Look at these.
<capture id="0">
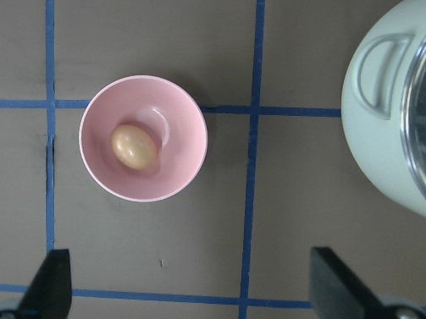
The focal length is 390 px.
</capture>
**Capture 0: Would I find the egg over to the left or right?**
left

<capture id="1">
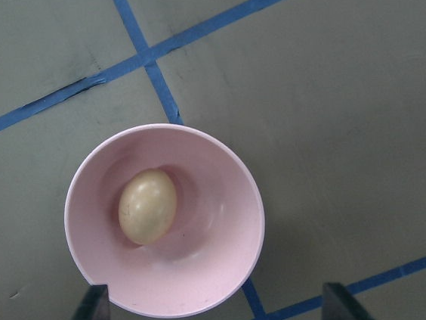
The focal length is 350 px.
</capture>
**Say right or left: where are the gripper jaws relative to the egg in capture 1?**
right

